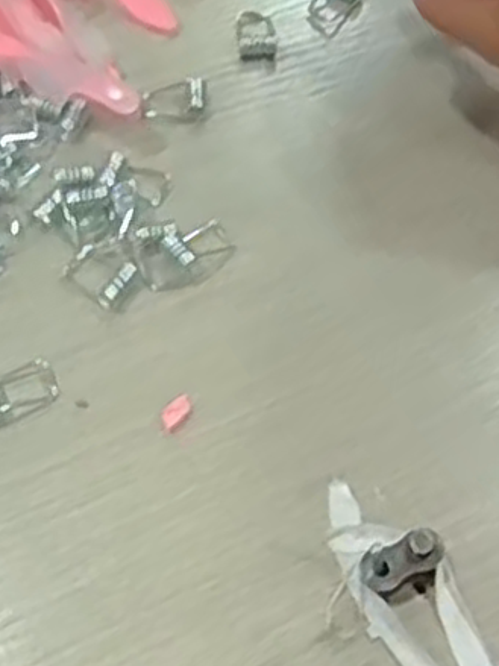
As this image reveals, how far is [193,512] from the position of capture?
0.281 meters

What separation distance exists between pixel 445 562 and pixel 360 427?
4.6 centimetres

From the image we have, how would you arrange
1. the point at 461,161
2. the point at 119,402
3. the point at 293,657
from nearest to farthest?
the point at 293,657 < the point at 119,402 < the point at 461,161

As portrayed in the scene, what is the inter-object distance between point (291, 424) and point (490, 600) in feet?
0.243

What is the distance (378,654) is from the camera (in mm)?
262

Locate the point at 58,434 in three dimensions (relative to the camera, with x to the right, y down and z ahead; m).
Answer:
(-0.055, 0.029, 0.294)

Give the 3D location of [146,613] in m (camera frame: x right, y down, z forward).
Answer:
(-0.027, 0.074, 0.268)

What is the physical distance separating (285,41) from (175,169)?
0.071 m

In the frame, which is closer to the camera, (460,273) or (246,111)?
(460,273)

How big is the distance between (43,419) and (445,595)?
4.92 inches

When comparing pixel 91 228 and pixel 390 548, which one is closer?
pixel 390 548

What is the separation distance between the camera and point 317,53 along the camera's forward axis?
14.42 inches

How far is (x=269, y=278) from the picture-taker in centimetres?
32.1

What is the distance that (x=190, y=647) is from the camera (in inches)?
10.40

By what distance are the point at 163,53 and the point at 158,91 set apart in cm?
1.9

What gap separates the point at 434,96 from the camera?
355 millimetres

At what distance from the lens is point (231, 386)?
30.1 centimetres

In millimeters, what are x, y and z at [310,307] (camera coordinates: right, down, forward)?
(19, -8, 316)

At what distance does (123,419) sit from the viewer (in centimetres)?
29.5

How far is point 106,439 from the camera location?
29.2 cm

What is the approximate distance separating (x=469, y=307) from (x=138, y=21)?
0.165m

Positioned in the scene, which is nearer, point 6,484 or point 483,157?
point 6,484

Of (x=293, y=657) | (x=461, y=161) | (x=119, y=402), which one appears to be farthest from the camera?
(x=461, y=161)
